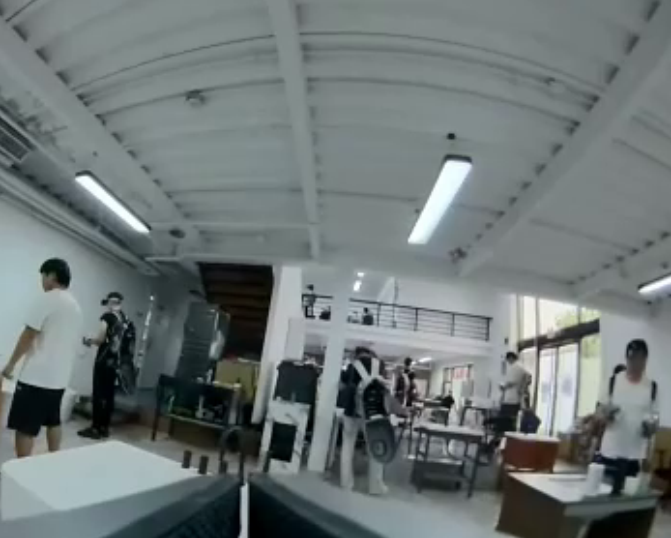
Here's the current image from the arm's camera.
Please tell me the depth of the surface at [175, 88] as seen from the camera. 1.60 meters
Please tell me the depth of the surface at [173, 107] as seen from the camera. 1.75 meters
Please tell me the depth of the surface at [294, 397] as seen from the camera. 3.26 meters
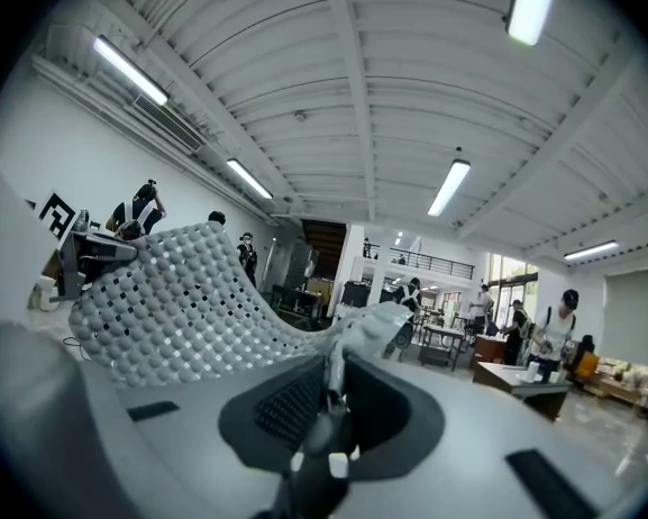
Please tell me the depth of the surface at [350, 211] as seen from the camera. 3.44 meters
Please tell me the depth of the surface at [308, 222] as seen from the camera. 4.30 meters
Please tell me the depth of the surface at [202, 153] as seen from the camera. 2.40 meters
